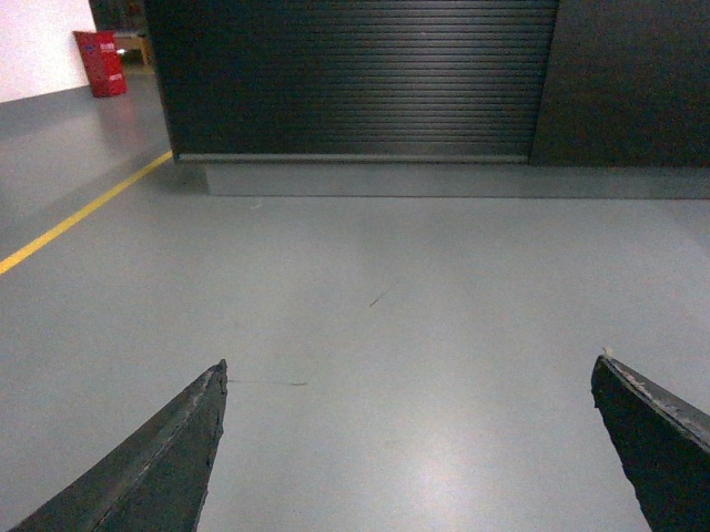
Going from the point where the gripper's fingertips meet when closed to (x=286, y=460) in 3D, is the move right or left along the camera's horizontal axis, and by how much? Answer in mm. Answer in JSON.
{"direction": "left", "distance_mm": 136}

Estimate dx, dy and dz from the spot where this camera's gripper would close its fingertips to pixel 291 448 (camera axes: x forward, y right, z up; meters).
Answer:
(0.661, -0.133, -0.275)

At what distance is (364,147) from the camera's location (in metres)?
1.564

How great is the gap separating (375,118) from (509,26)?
0.493 m

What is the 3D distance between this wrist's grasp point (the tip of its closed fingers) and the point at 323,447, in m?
0.724

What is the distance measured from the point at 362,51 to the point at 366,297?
32.31 inches

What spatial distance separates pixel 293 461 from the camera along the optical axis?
73.3cm

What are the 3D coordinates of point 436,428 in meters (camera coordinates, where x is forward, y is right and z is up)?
(0.799, 0.131, -0.276)

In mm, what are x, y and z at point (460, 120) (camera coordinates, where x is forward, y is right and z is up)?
(1503, 329, 526)

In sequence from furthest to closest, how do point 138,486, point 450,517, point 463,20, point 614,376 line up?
1. point 463,20
2. point 450,517
3. point 614,376
4. point 138,486

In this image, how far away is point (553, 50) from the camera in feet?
4.495

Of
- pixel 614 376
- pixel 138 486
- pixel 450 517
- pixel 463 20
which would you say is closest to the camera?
pixel 138 486

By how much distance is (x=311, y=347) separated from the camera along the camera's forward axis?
98.9 centimetres

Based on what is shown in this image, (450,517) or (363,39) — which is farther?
(363,39)

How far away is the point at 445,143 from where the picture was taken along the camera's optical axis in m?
1.542

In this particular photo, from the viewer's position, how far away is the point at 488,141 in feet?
5.022

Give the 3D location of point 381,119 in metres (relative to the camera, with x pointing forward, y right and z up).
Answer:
(1.514, 0.060, 0.533)

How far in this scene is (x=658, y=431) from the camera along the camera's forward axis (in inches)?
2.98

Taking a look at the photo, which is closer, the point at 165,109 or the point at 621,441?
the point at 621,441

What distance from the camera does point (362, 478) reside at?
71.1 centimetres

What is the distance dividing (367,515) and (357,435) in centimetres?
15.1

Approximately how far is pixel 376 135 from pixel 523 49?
53.0cm

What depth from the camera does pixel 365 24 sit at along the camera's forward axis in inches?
54.28

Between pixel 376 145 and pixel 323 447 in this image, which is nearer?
pixel 323 447

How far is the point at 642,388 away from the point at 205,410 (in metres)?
0.084

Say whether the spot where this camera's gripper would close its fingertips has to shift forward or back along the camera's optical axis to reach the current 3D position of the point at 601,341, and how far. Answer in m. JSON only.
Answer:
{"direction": "forward", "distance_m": 0.891}

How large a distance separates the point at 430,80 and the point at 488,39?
0.682 feet
